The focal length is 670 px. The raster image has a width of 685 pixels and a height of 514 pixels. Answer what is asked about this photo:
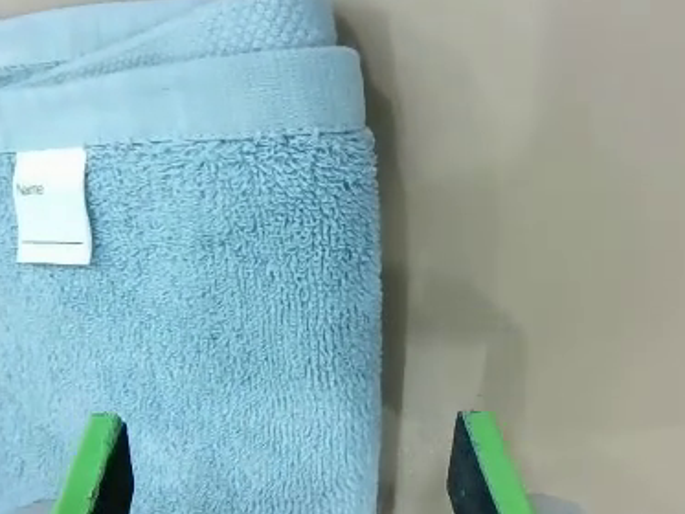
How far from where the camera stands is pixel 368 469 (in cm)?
16.5

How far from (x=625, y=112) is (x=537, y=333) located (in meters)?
0.06

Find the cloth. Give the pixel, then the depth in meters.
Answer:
(157, 358), 0.180 meters

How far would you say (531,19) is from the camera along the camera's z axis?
0.15 meters

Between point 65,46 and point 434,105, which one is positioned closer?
point 434,105

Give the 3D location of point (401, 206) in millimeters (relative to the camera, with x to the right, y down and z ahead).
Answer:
(15, -12, 164)

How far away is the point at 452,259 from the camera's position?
6.37 inches

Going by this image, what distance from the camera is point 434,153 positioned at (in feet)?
0.52

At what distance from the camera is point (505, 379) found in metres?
0.16

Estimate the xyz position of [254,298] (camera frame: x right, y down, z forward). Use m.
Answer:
(-0.022, 0.010, 0.162)

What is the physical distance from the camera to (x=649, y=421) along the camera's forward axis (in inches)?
5.94

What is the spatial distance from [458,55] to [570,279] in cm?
5.9

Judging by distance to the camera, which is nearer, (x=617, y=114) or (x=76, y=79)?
(x=617, y=114)

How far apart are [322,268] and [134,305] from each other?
0.06 m

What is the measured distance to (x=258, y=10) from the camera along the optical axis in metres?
0.15

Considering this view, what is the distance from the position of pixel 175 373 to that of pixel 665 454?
133mm

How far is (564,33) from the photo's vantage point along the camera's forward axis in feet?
0.47

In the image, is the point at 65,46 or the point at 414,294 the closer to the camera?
the point at 414,294
